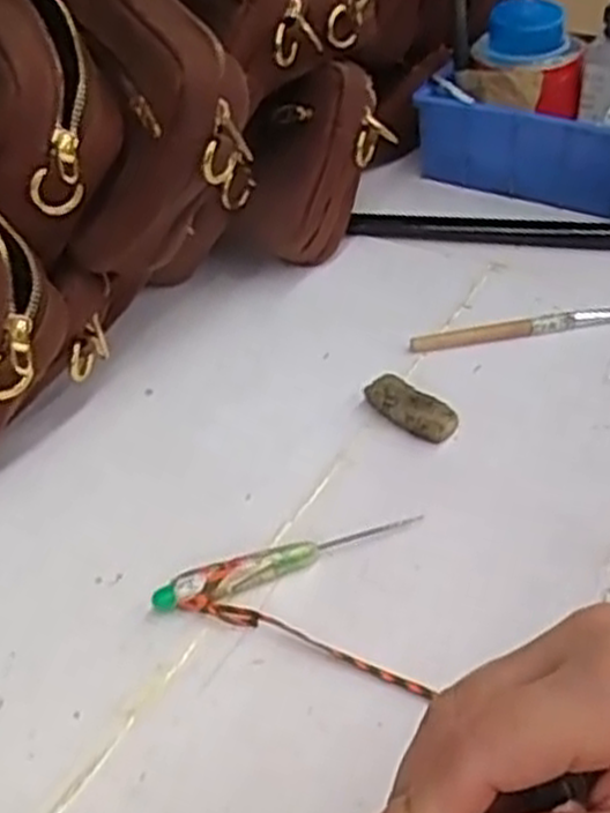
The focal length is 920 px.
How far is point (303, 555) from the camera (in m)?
0.384
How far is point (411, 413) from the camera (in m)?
0.460
